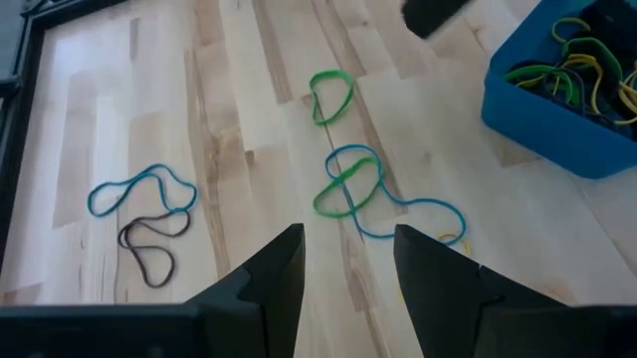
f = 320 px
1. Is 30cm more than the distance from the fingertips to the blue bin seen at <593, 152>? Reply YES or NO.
YES
